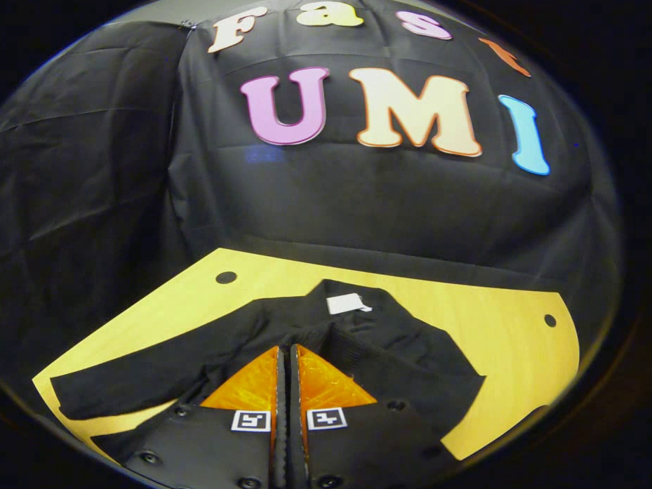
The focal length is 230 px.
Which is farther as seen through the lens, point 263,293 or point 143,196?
point 143,196

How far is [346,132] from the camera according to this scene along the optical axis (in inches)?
23.60

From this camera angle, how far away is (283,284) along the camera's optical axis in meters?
0.507

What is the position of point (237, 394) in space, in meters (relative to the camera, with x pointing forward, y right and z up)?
(0.075, -0.035, -0.074)

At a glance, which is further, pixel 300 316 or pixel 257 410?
pixel 300 316

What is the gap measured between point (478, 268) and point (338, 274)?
19.82 inches

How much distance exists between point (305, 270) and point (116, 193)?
68.4cm

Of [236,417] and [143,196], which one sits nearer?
[236,417]

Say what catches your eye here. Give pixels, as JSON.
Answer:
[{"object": "wooden table", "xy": [511, 342]}]

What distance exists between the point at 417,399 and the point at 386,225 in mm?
558

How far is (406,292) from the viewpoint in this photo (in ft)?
1.579

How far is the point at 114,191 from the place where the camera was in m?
0.496

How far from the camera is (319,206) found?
713mm

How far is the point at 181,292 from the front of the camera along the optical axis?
448 millimetres

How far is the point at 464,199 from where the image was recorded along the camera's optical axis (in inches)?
23.17

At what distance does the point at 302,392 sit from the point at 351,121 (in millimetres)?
695

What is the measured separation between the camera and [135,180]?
1.882ft

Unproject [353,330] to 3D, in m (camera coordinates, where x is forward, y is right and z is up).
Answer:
(0.364, 0.051, -0.161)
